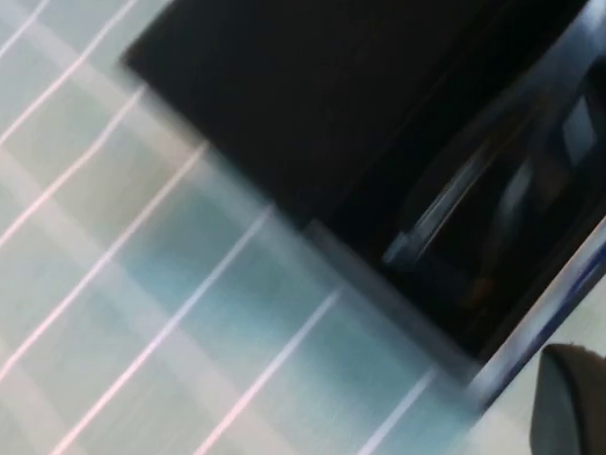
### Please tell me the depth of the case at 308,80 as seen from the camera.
It's 20.2 centimeters away.

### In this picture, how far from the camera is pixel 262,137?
20.0 centimeters, roughly.

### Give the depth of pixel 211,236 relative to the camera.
The depth is 26.2 centimeters.

